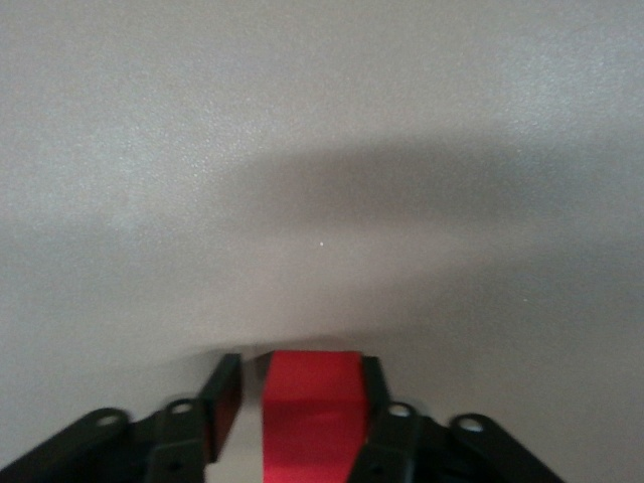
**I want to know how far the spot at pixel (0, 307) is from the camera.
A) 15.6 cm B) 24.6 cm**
A

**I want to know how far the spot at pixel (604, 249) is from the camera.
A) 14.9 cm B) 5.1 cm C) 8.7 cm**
A

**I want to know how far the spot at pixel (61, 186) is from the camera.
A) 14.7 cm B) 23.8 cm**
A

